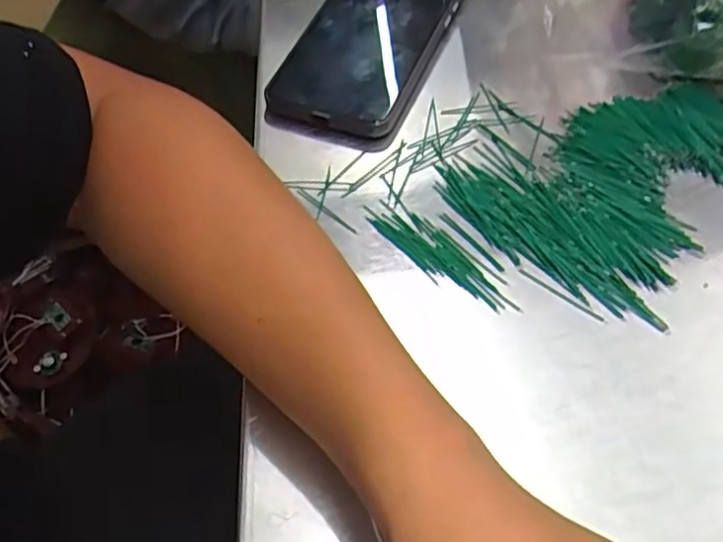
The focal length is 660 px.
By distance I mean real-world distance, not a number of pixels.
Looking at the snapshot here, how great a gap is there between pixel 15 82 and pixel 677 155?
0.318 metres

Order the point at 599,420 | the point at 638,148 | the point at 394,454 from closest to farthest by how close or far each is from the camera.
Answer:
the point at 394,454, the point at 599,420, the point at 638,148

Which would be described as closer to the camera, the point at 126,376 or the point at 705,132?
the point at 705,132

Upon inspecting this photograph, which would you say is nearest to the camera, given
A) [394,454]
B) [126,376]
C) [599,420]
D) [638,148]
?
[394,454]

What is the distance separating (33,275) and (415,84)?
2.094 feet

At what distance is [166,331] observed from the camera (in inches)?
31.15

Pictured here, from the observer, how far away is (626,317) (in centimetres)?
30.5

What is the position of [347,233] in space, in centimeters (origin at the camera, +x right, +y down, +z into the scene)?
(-0.7, -1.9, 33.7)

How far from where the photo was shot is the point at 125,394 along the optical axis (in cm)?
77.7

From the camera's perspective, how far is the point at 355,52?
15.60 inches

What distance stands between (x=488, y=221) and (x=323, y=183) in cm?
8.8

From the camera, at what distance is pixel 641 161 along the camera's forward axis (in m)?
0.341

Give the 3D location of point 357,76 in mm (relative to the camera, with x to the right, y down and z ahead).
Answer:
(-2, -112, 383)

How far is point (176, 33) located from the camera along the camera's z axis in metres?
0.815

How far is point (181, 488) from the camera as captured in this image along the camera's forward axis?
456 mm

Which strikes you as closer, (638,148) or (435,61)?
(638,148)

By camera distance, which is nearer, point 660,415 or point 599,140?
point 660,415

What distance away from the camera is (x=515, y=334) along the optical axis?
0.990 ft

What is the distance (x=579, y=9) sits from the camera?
356 mm

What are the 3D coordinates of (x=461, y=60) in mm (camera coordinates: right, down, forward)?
(64, -136, 431)

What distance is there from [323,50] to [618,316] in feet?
0.751

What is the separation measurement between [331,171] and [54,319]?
553mm

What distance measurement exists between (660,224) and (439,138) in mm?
120
